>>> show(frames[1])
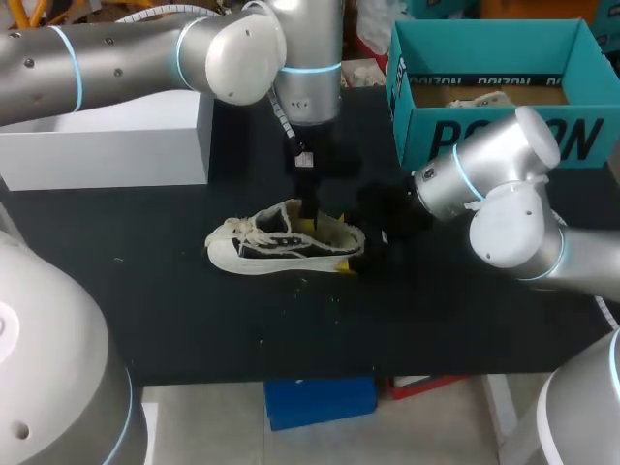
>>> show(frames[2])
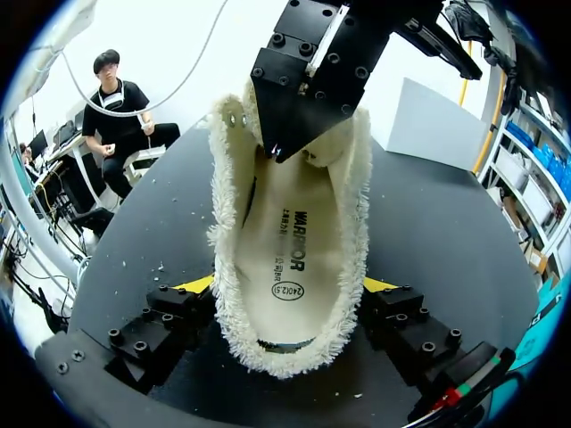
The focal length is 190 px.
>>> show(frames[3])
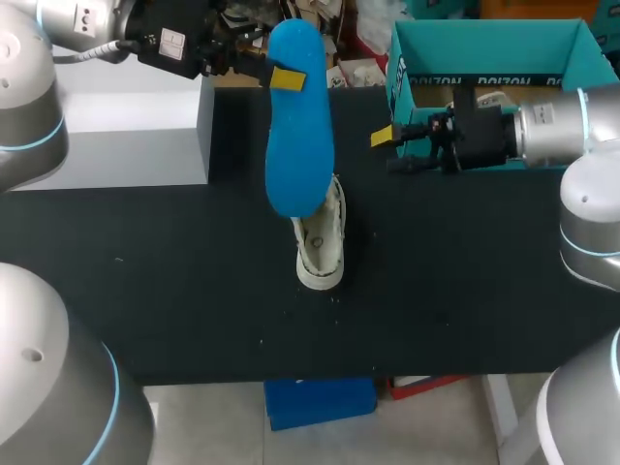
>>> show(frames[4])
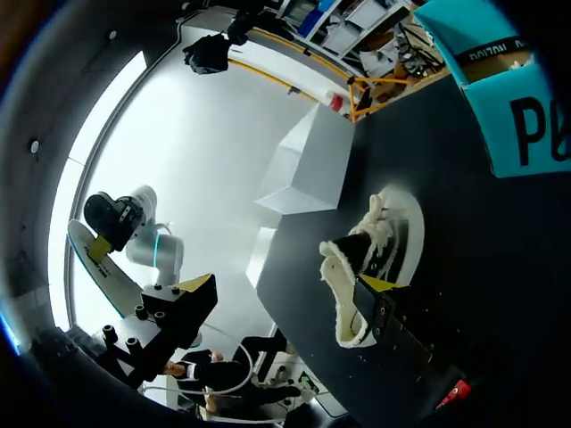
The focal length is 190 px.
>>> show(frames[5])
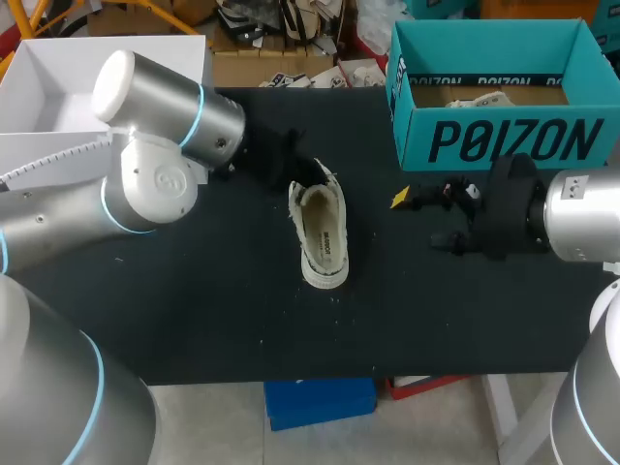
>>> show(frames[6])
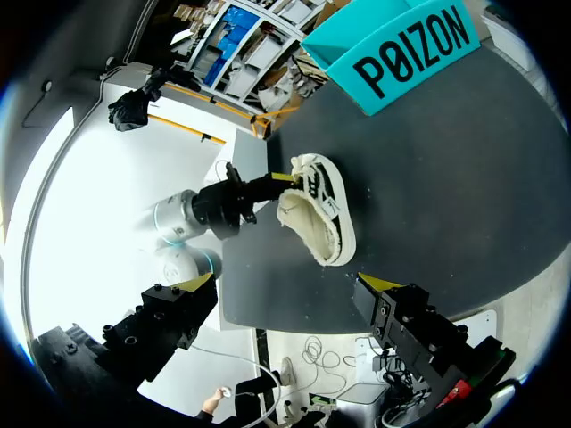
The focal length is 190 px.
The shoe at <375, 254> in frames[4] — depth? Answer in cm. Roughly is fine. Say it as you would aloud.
twenty-one centimetres
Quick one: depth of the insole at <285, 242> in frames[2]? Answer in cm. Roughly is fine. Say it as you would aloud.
twelve centimetres
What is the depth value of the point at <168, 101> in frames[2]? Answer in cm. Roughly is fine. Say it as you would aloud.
one hundred nineteen centimetres
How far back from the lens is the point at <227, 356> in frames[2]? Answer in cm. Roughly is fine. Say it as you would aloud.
eight centimetres
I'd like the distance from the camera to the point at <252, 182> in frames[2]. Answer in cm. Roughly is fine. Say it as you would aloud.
thirteen centimetres
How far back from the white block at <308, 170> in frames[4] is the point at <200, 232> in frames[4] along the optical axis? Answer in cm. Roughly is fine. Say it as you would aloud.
ninety-eight centimetres
